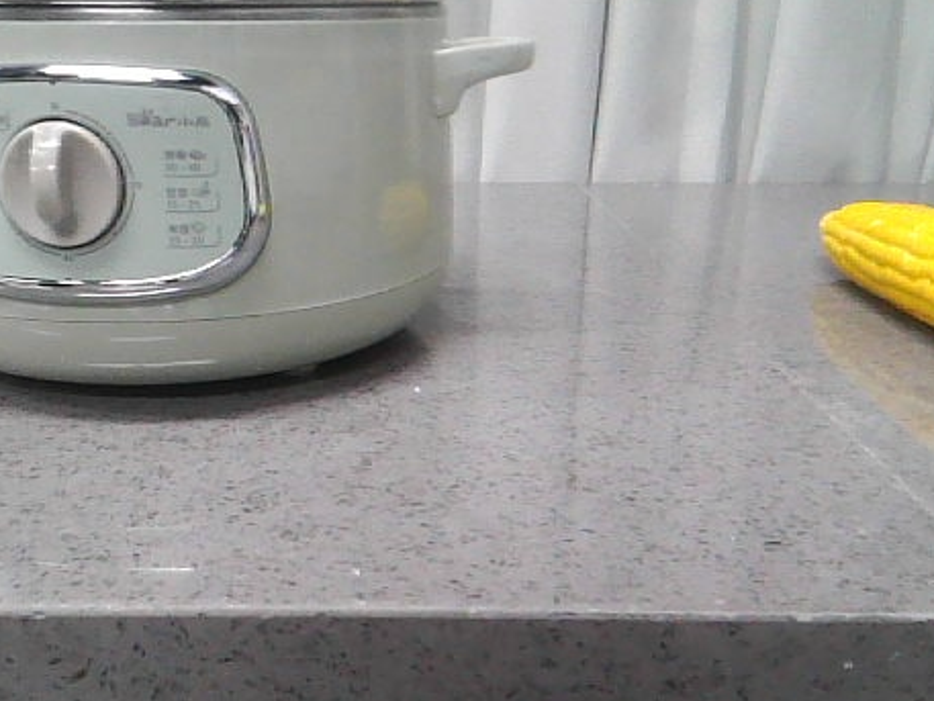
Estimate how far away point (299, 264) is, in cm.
35.2
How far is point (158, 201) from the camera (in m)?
0.322
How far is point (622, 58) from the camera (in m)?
0.794
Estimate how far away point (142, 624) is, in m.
0.253
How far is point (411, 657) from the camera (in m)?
0.256
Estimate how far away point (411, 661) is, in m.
0.257
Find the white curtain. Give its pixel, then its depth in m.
(630, 78), 0.801 m
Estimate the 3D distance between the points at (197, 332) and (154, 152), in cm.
6.1
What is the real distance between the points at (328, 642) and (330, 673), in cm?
1.0
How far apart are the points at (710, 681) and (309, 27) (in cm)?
23.8
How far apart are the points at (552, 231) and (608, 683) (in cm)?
64.1
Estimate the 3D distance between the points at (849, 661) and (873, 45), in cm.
72.3
